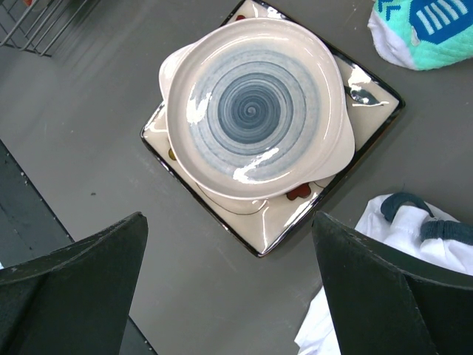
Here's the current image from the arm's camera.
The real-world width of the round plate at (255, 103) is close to 18.2 centimetres.
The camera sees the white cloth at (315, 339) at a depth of 27.1 centimetres.
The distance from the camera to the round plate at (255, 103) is 30.5 centimetres.
